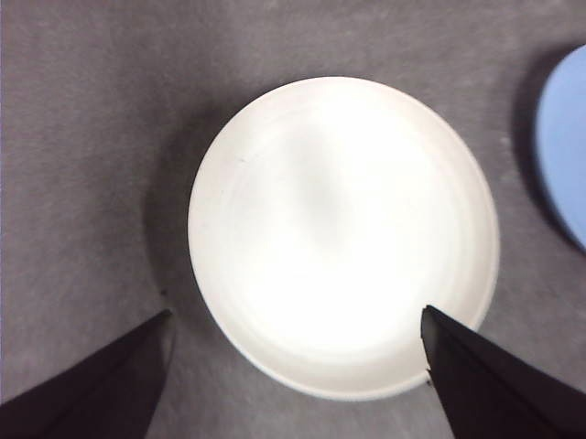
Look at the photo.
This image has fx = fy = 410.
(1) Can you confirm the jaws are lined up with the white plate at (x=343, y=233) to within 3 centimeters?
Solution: No.
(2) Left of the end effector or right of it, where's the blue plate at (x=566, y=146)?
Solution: Right.
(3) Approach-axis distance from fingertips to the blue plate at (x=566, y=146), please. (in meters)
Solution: 0.222 meters.
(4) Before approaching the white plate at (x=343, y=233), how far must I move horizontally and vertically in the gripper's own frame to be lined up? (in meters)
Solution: 0.030 meters to the right, 0.039 meters down.
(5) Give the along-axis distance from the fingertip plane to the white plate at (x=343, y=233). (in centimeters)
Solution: 16.3 centimeters.
